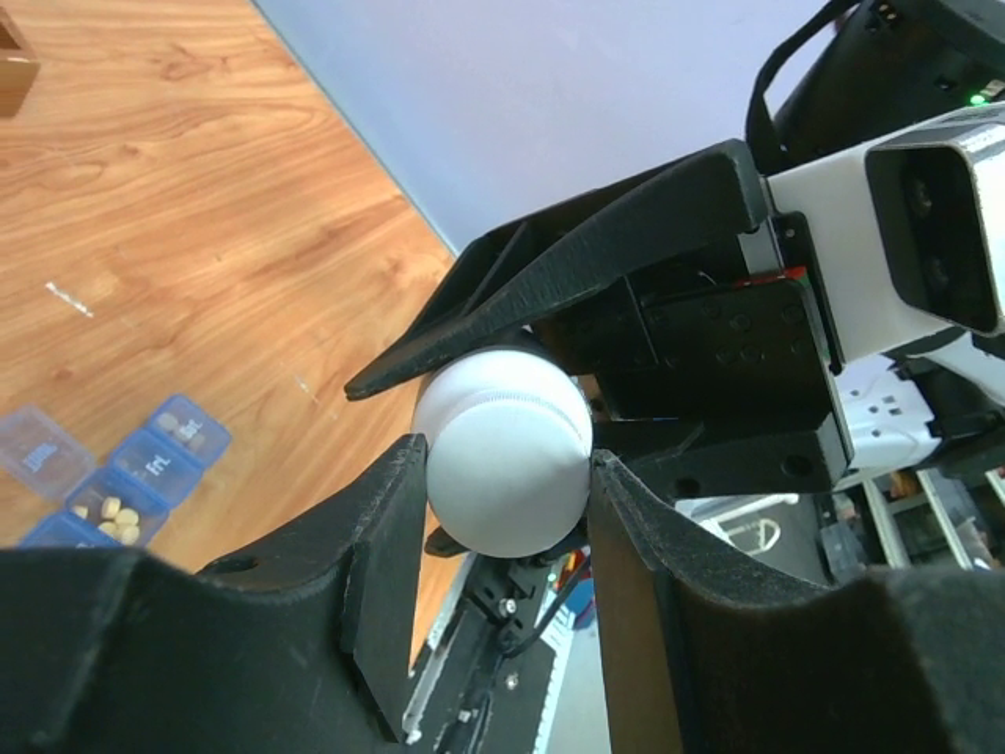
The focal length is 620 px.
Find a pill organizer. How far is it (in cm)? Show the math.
Position in the image: (179, 423)
Opposite edges: (160, 407), (220, 456)
Size in pixels = sqrt((220 - 160)^2 + (456 - 407)^2) = 77 px
Actual size: about 3.9 cm
Distance from the camera = focal length * actual size / size in pixels = 620 * 3.9 / 77 = 31.4 cm
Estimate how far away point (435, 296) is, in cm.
20.0
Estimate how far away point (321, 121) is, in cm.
59.8
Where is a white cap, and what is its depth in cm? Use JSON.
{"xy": [504, 423], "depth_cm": 14.0}
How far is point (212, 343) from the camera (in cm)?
38.8
